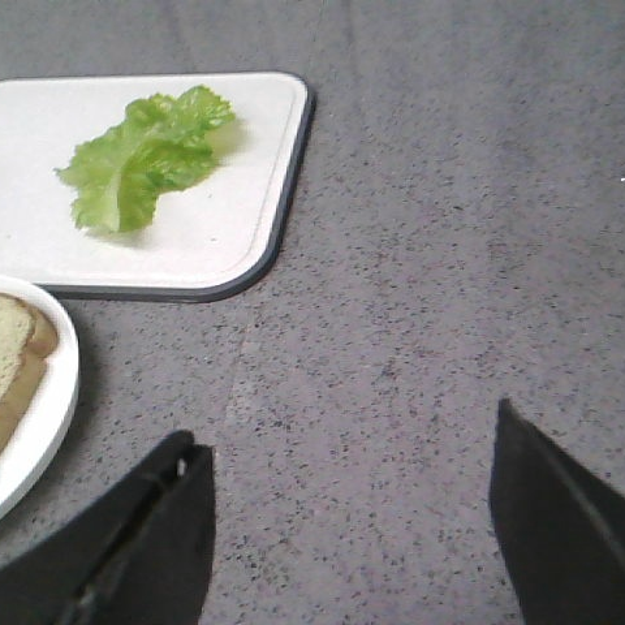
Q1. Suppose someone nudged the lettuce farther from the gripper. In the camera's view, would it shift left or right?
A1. left

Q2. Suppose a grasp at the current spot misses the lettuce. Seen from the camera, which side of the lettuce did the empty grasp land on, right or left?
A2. right

